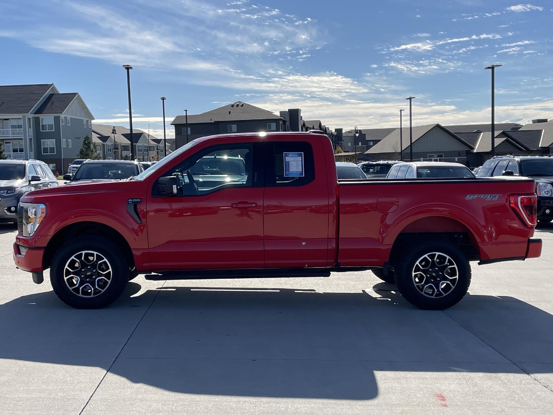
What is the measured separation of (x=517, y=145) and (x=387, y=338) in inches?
2482

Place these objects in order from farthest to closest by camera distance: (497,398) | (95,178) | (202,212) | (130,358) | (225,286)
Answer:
1. (95,178)
2. (225,286)
3. (202,212)
4. (130,358)
5. (497,398)

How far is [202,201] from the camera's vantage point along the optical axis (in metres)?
5.92

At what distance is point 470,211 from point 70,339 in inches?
182

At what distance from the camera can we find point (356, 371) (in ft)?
14.3

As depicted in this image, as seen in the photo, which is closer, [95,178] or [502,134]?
[95,178]

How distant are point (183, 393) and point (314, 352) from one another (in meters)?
1.36

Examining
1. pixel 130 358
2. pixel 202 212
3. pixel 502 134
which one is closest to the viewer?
pixel 130 358

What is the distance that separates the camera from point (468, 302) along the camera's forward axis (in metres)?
6.60

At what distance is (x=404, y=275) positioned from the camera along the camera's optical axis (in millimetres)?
6117

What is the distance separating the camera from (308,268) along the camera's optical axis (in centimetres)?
627

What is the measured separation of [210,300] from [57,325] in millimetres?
1864

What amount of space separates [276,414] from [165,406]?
816mm

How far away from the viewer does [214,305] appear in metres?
6.42

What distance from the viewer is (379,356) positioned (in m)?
4.70

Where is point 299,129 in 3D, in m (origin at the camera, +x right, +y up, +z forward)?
(3.36, 11.19, 74.25)

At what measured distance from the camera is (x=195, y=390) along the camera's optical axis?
399cm

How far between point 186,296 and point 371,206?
2.73m

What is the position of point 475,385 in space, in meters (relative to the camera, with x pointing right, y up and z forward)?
(1.59, -1.42, 4.12)

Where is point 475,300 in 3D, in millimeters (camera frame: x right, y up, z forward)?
(2582, -1209, 6684)

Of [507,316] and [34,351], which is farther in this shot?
[507,316]

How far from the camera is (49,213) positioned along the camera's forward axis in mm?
5969

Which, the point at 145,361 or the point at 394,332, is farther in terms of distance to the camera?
the point at 394,332
